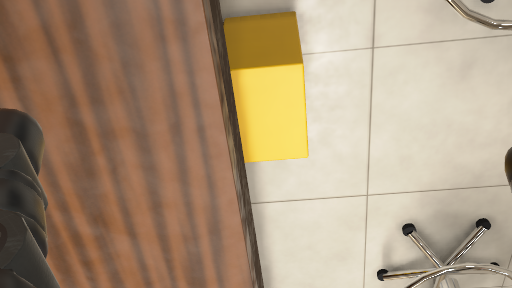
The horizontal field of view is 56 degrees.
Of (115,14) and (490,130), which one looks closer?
(115,14)

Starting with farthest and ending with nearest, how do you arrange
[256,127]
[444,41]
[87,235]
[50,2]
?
[444,41], [256,127], [87,235], [50,2]

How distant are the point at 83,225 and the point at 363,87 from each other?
945mm

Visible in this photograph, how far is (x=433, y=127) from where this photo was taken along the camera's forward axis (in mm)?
1492

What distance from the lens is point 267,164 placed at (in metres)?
1.58

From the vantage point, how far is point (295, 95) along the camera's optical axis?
1081 mm

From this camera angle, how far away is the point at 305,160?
1.57 m

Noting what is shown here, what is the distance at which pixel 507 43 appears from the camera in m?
1.32

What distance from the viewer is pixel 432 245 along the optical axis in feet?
5.94

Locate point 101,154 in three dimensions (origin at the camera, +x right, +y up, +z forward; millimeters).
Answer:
(-199, -14, 626)

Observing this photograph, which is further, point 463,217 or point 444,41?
point 463,217

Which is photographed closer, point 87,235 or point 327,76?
point 87,235

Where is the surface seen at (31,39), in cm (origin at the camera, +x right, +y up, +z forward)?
(-24.5, 11.4, 53.1)

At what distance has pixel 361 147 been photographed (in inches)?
60.64

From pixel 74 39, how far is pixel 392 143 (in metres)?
1.19

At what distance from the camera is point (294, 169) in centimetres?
159.7

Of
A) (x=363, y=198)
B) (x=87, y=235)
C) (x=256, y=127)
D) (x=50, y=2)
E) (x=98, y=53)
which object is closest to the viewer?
(x=50, y=2)

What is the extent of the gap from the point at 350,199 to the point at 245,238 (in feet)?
3.31

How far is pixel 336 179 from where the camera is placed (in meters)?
1.62

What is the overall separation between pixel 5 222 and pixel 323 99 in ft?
4.50

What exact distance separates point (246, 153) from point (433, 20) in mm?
614

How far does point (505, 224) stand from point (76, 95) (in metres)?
1.64

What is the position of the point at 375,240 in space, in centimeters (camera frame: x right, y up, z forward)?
(44.1, -35.6, 179.6)
